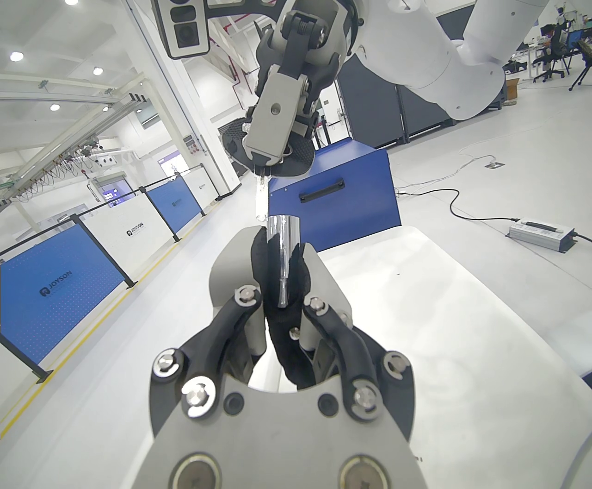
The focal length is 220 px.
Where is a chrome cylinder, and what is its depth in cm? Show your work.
Pixel: (282, 229)
Opposite edges: (283, 215), (283, 308)
Apparent size = 308 − 215 = 93 px
Physical size ≈ 5.1 cm
Distance from the camera = focal length × physical size / apparent size = 220 × 5.1 / 93 = 12.1 cm
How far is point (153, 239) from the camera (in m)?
3.898
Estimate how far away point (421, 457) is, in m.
0.224
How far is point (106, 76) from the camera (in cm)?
457.2
